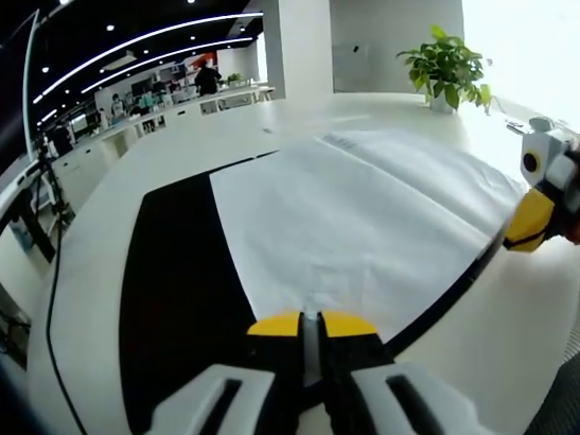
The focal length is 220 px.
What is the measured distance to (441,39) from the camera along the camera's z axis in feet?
1.656

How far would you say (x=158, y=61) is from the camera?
14.167 feet

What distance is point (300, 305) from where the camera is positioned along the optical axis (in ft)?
0.422

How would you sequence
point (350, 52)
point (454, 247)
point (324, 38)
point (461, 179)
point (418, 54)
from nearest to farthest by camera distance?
point (454, 247)
point (461, 179)
point (418, 54)
point (324, 38)
point (350, 52)

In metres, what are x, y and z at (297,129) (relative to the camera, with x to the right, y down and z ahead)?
(0.014, -0.187, 0.453)

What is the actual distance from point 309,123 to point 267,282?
1.456 ft

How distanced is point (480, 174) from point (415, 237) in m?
0.181

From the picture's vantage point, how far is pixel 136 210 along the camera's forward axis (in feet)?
0.840

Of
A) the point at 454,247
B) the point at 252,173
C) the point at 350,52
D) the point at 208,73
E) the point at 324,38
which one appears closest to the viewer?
the point at 454,247

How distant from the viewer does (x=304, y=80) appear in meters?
2.478

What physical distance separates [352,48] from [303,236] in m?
3.575

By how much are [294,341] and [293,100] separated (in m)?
0.988

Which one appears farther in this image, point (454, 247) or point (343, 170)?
point (343, 170)

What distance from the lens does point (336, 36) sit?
9.129 ft

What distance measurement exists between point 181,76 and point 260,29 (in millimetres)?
2806

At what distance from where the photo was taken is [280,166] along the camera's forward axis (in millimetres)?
290

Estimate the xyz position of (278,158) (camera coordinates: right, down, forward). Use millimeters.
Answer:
(-17, -84, 311)

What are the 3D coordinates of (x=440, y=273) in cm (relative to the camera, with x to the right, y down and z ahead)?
(10.2, 4.0, 12.4)

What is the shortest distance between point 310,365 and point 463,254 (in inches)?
5.31

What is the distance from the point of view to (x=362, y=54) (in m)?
2.471

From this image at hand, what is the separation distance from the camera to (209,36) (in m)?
4.423

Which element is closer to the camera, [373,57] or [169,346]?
[169,346]

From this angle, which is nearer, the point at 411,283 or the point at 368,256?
the point at 411,283
